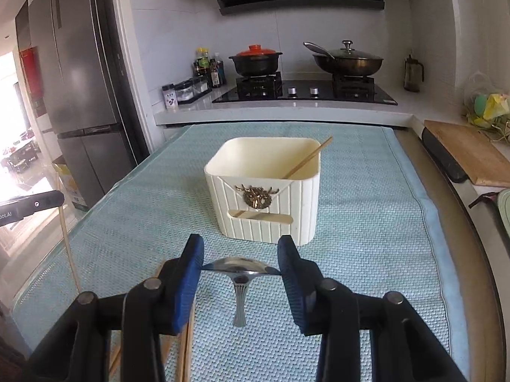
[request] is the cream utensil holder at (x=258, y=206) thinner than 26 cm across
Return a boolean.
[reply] True
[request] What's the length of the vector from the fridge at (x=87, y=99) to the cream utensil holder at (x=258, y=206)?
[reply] 112.7 cm.
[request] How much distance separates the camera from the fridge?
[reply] 95.4 cm.
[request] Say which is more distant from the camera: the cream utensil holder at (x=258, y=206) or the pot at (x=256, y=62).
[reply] The pot.
